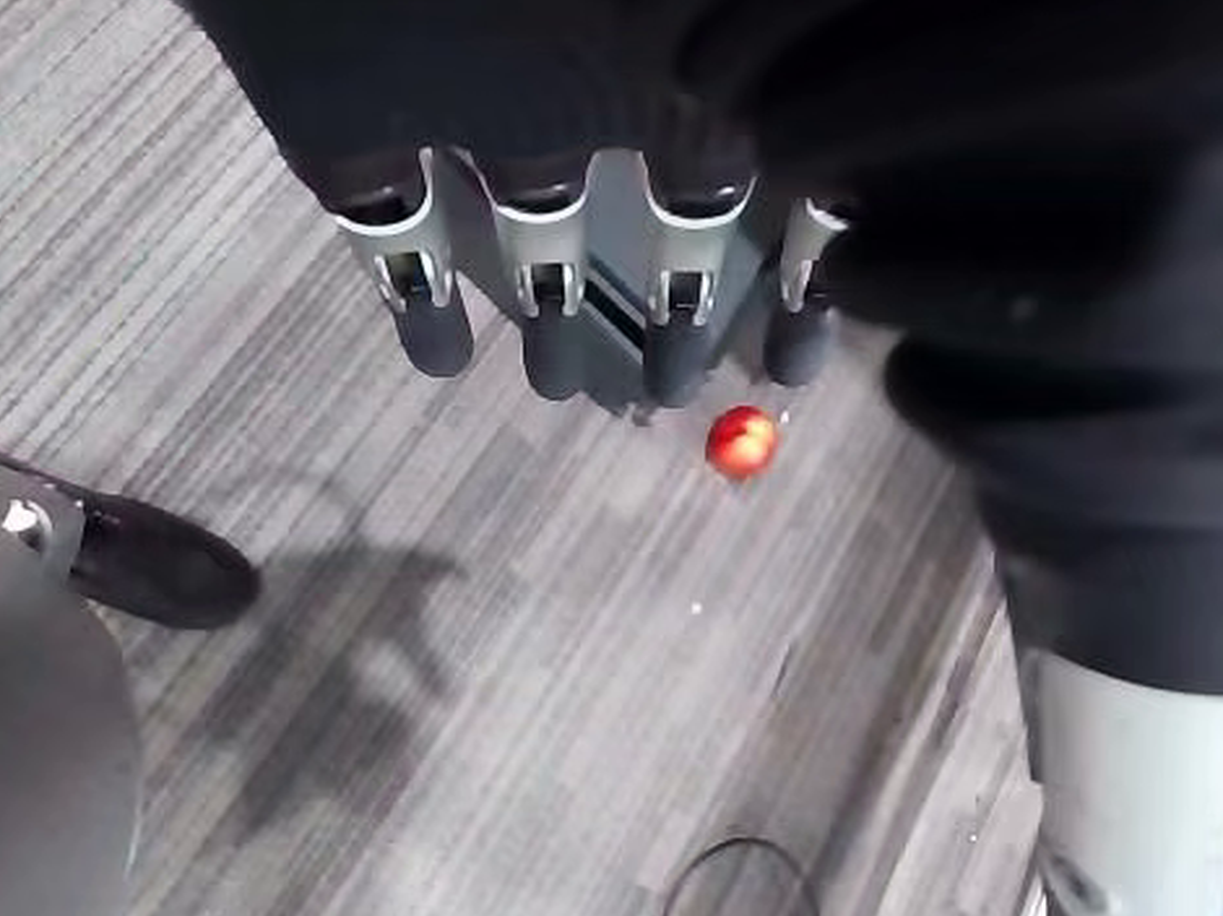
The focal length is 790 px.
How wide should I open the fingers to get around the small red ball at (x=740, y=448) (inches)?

I'd say 2.5in.

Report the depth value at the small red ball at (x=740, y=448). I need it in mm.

The depth is 686mm.

